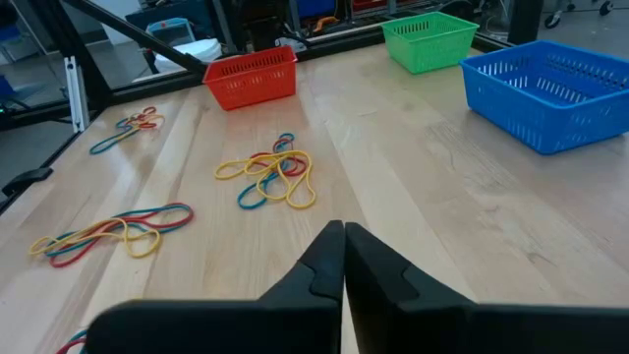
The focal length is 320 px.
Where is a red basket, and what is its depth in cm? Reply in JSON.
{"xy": [250, 79], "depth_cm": 49.6}
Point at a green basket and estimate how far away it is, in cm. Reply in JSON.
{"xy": [428, 38], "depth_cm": 47.3}
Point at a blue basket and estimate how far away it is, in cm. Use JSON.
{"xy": [546, 88], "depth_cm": 38.0}
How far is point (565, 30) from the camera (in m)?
2.962
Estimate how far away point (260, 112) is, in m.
0.498
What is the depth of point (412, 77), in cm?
50.8
